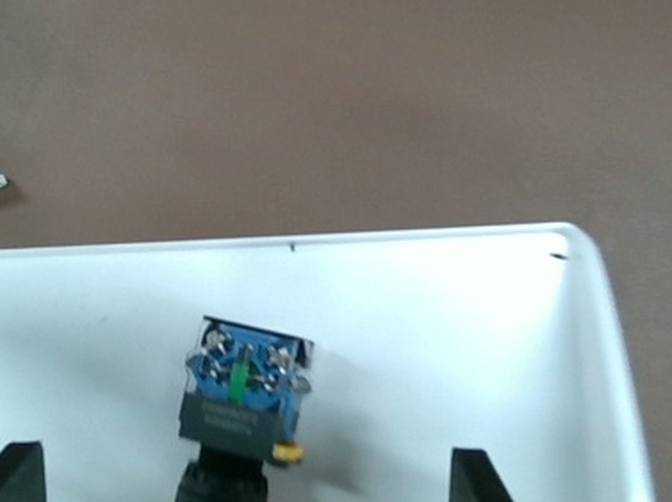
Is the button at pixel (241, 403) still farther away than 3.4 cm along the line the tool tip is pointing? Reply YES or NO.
YES
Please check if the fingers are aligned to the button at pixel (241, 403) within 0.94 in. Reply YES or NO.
YES
